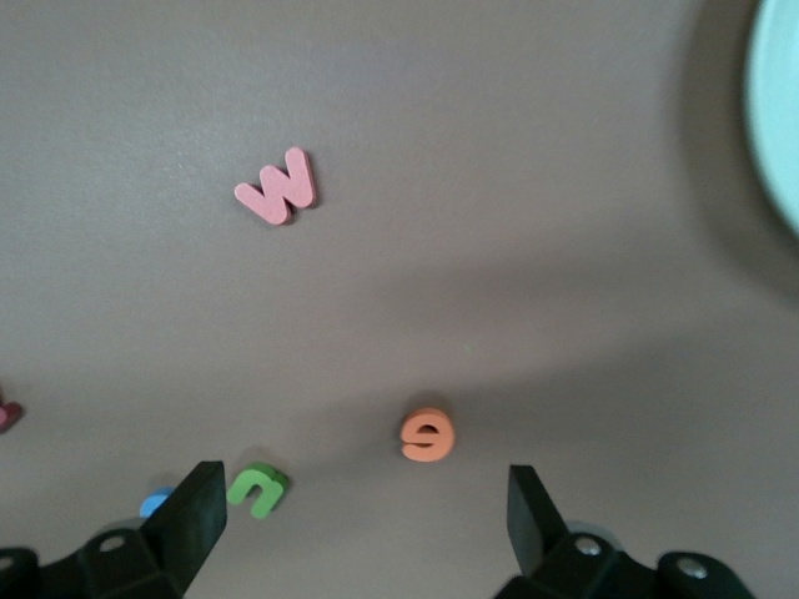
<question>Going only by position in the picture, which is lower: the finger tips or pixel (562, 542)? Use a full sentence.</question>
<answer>Pixel (562, 542) is lower in the picture.</answer>
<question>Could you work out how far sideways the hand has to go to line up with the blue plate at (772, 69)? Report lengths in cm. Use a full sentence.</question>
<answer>Compared with the fingertips, the blue plate at (772, 69) sits off to the side by 16 cm to the right.</answer>
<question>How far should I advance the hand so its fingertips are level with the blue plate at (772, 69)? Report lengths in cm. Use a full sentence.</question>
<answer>Only counting the approach direction, the blue plate at (772, 69) is forward of the fingertip plane by 5 cm.</answer>
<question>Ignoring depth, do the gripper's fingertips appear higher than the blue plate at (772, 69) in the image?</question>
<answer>No.</answer>
